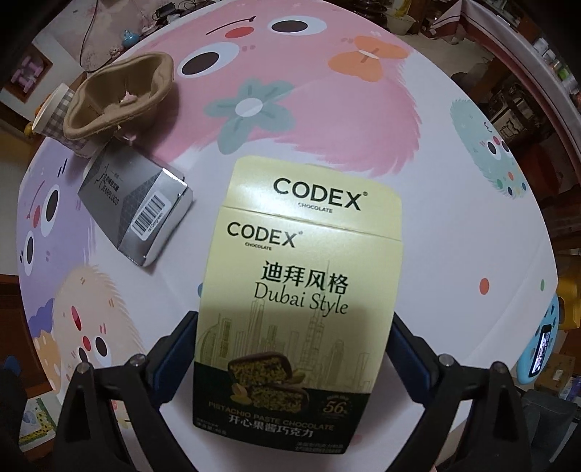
Input: Looking at this photo, would you say the surface at [451, 179] is nearer to the camera than the surface at [320, 218]? Return JSON.
Output: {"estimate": false}
Input: Along the viewing direction, how far away is the pale-yellow cardboard chocolate box near [301, 291], in centimeters? No need to be exact. Return JSON.
Output: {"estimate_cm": 9}
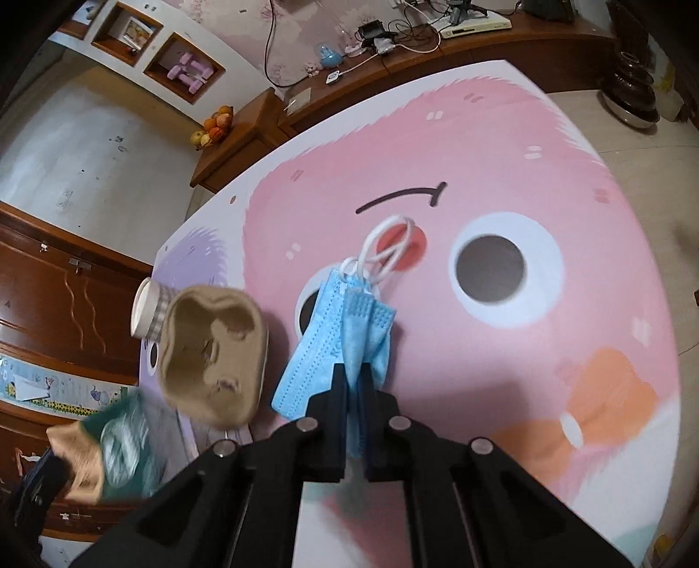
Input: Looking at this photo, would you say the blue face mask near [337, 332] is nearer to the camera than the surface at [347, 102]? Return JSON.
Output: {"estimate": true}
Input: Along the viewing direction, how far away is the surface at [496, 251], in centimeters? No need to be exact. Return JSON.
Output: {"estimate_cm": 13}
